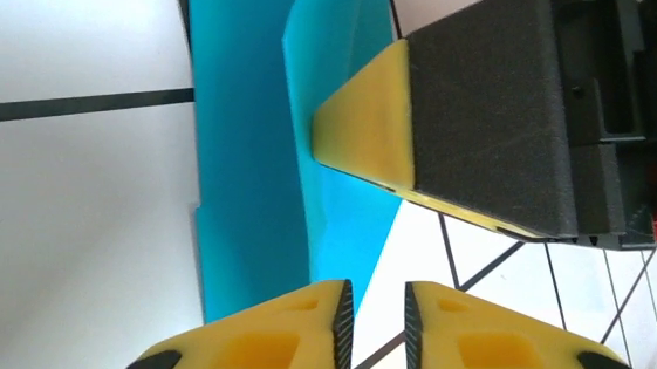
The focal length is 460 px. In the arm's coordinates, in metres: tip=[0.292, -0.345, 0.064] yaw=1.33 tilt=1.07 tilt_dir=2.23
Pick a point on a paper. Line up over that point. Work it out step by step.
Paper: at (287, 223)
Spot straight below the gripper: (233, 293)
Gap right in the image: about 0.018 m
Gap up in the image: about 0.021 m
Image right, in the arm's axes = (cos(yaw), sin(yaw)) = (cos(1.33), sin(1.33)) = (0.238, 0.971)
Image up, in the arm's axes = (-sin(yaw), cos(yaw)) = (-0.971, 0.238)
Move = gap right * image right + gap up * image up = 0.018 * (0.238, 0.971) + 0.021 * (-0.971, 0.238) = (-0.016, 0.022) m
New position = tip + move = (0.292, -0.345) + (-0.016, 0.022) = (0.276, -0.323) m
Distance to move = sqrt((-0.016)^2 + 0.022^2) = 0.027 m
Already lined up (within 0.02 m)? 0.027 >= 0.02, so no
